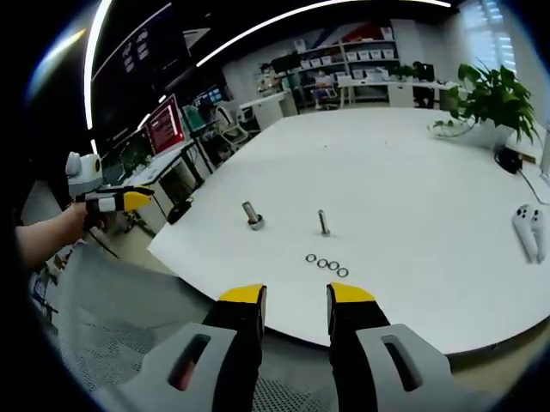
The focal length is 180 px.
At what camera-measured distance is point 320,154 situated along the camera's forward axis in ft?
1.956

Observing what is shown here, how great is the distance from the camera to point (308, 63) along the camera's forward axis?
3.985m

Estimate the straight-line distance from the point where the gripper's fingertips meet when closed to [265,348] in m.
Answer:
0.174

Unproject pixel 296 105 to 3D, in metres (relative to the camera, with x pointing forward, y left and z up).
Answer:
(3.756, -0.187, 2.313)

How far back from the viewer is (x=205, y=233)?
1.482 ft

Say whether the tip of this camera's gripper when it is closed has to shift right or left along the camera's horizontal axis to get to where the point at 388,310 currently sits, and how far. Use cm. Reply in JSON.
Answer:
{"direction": "right", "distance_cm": 12.6}

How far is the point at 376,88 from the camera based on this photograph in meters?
3.544

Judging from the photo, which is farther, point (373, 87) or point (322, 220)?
point (373, 87)

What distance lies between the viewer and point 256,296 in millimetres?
88

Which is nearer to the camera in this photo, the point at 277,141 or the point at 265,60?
the point at 277,141

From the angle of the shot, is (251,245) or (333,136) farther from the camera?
(333,136)

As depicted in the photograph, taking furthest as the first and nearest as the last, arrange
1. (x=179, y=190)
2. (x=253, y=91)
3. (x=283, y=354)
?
(x=253, y=91) > (x=179, y=190) > (x=283, y=354)

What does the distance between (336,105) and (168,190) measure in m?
3.906

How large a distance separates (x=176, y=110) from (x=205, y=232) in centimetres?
56.2

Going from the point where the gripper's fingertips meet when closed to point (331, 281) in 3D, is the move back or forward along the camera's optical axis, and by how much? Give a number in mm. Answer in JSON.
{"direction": "forward", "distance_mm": 133}

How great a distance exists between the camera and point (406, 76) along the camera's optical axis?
76.78 inches

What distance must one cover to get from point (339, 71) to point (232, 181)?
4.977 meters

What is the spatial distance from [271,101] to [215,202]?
3.284 metres

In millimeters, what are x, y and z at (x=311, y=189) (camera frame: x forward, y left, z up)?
(456, -57, 40)

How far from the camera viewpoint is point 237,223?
0.441m

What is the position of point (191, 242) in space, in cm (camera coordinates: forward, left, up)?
(44.1, 26.7, -10.2)

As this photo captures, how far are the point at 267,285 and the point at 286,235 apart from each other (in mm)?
111

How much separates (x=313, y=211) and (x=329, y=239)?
89 millimetres

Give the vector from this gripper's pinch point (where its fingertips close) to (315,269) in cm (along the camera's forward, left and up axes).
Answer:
(15.8, -3.3, -5.0)

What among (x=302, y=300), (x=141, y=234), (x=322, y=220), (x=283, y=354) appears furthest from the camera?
(x=141, y=234)

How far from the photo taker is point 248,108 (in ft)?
10.960

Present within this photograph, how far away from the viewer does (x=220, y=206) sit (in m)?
0.532
